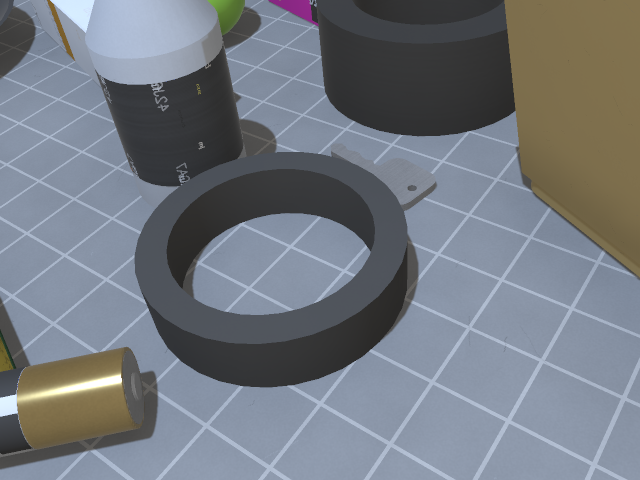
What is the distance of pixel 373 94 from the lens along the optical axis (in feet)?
1.016

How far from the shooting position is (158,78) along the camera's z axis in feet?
0.804

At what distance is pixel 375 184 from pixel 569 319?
0.086 m

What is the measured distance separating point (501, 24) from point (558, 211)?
0.285 feet

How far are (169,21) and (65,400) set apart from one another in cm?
13.5

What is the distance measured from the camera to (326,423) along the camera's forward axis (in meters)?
0.210

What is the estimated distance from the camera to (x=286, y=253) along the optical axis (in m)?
0.267

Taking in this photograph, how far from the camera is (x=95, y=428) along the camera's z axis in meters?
0.200

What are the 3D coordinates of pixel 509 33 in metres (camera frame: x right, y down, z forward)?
(0.065, -0.070, 0.225)

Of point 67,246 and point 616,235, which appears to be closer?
point 616,235

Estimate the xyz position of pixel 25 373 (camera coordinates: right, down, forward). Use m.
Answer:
(-0.090, 0.041, 0.203)

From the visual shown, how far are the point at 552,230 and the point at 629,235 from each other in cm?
3.6

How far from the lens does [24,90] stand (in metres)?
0.382

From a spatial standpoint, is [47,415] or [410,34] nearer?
[47,415]

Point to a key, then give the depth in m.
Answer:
(394, 174), 0.291 m

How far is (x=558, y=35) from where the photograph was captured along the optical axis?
20.2 centimetres

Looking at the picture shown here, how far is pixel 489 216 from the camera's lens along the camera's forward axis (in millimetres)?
272
